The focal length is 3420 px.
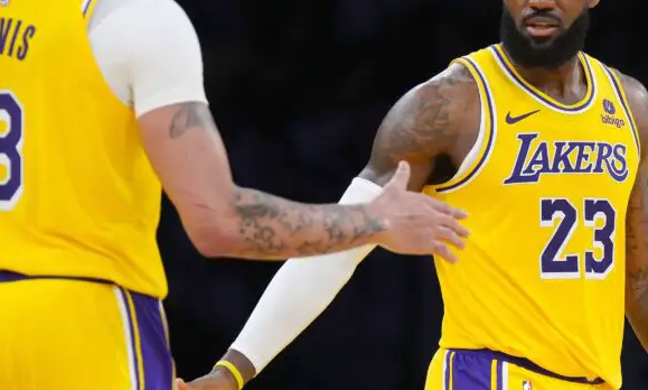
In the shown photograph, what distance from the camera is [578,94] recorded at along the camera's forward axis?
10793 millimetres

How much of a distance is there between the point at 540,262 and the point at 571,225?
19 centimetres

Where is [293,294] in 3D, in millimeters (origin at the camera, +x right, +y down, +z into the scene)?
(-92, 301, 10427)

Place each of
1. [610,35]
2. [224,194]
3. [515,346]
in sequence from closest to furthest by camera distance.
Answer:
1. [224,194]
2. [515,346]
3. [610,35]

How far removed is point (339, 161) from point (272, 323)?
16.7 meters

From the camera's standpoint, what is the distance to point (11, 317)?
7.38m

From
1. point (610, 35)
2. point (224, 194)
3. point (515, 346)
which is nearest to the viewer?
point (224, 194)

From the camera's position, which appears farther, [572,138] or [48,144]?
[572,138]

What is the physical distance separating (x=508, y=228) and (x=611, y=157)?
0.54 m

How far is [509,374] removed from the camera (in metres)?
9.97

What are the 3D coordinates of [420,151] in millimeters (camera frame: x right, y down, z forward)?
(288, -129, 10249)

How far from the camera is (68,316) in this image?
742 cm

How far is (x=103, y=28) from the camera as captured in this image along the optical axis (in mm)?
7453

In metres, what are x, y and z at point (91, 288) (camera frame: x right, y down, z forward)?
(-0.51, 0.20, 7.49)

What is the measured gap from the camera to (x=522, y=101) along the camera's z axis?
10.5m

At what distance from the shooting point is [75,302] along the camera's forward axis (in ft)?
24.4

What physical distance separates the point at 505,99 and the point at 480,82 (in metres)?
0.10

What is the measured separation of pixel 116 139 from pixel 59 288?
1.16ft

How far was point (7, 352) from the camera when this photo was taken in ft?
24.2

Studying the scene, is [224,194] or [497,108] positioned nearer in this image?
[224,194]

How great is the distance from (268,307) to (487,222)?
74cm

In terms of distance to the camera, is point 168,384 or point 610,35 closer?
point 168,384

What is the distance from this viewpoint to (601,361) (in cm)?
1014
